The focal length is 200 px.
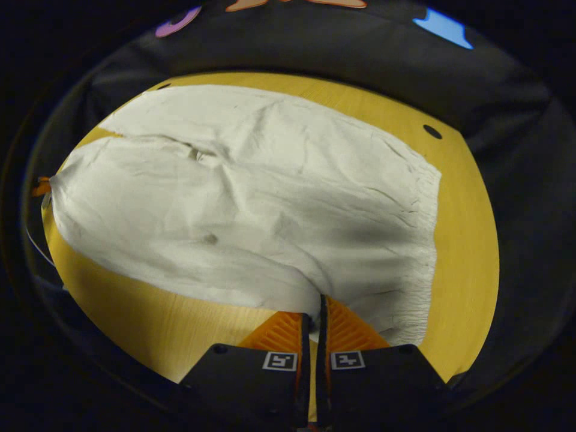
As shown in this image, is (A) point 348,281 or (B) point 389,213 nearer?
(A) point 348,281

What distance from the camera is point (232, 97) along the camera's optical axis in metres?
0.307

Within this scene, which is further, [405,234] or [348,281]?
[405,234]

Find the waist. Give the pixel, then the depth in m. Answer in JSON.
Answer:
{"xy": [426, 240], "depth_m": 0.173}

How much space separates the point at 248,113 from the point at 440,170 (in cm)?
34.4

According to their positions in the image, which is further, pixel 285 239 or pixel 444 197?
pixel 444 197

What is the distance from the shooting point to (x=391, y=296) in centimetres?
13.5

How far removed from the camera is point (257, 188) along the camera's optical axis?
0.185 metres

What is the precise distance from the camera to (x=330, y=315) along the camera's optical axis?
4.08 inches

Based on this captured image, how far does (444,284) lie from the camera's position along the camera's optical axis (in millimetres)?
155

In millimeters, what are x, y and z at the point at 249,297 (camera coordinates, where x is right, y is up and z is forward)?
(-30, -67, 129)

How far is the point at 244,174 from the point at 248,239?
8.0cm

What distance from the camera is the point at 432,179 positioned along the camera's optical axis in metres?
0.224

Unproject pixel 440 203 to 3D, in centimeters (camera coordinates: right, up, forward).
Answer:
(21.7, 2.2, 21.2)

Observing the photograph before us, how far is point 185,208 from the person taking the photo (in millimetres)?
168

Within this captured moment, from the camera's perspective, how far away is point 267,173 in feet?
0.648

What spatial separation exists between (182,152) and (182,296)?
188 millimetres

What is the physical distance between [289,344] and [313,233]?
10.8cm
